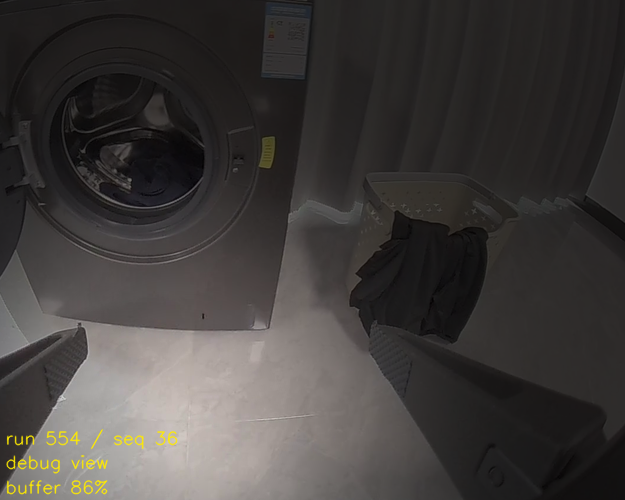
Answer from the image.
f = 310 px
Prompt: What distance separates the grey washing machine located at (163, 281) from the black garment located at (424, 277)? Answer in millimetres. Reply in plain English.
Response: The segment joining the grey washing machine located at (163, 281) and the black garment located at (424, 277) has a length of 535 millimetres.

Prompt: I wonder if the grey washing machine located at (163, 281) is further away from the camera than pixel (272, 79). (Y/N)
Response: Y

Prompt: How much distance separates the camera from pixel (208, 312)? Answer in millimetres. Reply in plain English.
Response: Pixel (208, 312) is at a depth of 682 millimetres.

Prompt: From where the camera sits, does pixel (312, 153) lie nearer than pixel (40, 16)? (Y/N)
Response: N

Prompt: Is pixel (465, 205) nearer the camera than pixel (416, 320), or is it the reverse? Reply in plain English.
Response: Measured from the camera, the closer of pixel (465, 205) and pixel (416, 320) is pixel (416, 320).

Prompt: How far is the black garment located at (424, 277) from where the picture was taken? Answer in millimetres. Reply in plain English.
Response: In camera coordinates, the black garment located at (424, 277) has a depth of 649 millimetres.

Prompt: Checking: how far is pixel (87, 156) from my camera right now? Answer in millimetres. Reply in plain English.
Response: From the viewpoint of this photo, pixel (87, 156) is 643 millimetres away.

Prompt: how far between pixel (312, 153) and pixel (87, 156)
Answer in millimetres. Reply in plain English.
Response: As the crow flies, pixel (312, 153) to pixel (87, 156) is 795 millimetres.

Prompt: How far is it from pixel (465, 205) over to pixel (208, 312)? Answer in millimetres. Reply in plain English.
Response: The real-world distance between pixel (465, 205) and pixel (208, 312) is approximately 779 millimetres.

